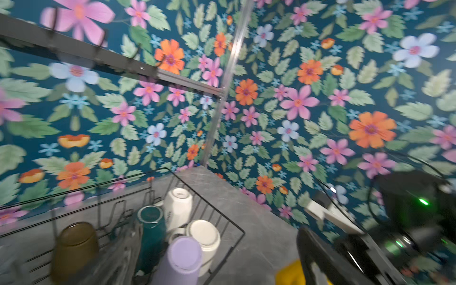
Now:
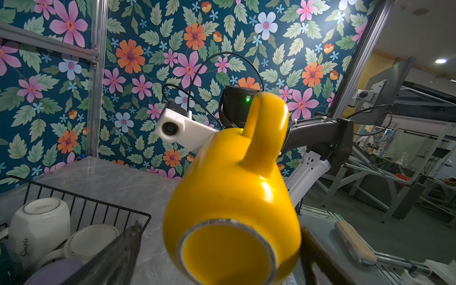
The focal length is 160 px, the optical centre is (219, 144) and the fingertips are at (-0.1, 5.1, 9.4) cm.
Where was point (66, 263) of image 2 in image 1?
[193, 242]
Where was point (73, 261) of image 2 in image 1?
[195, 242]
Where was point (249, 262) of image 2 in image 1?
out of view
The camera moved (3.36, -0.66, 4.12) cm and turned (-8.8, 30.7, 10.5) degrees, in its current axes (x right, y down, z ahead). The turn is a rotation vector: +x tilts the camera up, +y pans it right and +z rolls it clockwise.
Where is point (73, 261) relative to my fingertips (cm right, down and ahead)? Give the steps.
Match in image 1: (195, 242)
Lens distortion: small
With the camera's turn undone = (195, 242) rotated by (8.8, -30.7, -10.5) degrees = (118, 239)
Parallax in x = 118 - 73 = 45 px
Pixels from centre = 118 - 219 = -101 px
Depth = (focal length × move right - pixels from centre × move ahead) / parallax = (160 × 3.36 - (-101) × 4.12) / 45 = (537.6 - (-416.12)) / 45 = 953.72 / 45 = 21.2 cm
Right of the camera ≈ -19.4 cm
Down from the camera ≈ 14.7 cm
Offset = (right, down, depth) - fingertips = (-19.4, 14.7, 21.2) - (-0.1, 5.1, 9.4) = (-19.3, 9.6, 11.8) cm
Between the fingers? no
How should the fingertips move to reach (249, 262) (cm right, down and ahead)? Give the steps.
Match in image 1: out of view, so can't triangulate
Estimated depth ≈ 7.7 cm
Right of the camera ≈ 1.5 cm
Down from the camera ≈ 5.4 cm
Offset = (right, down, depth) - fingertips = (1.5, 5.4, 7.7) - (-0.1, 5.1, 9.4) = (1.6, 0.3, -1.7) cm
Between the fingers? yes
